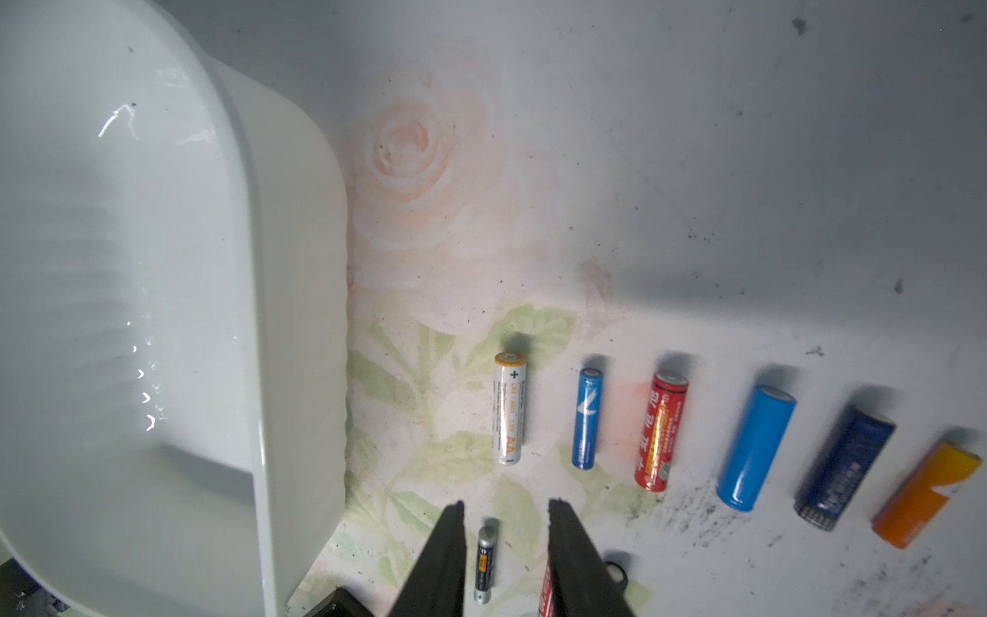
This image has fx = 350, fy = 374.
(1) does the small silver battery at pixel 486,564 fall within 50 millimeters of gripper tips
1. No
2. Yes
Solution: 1
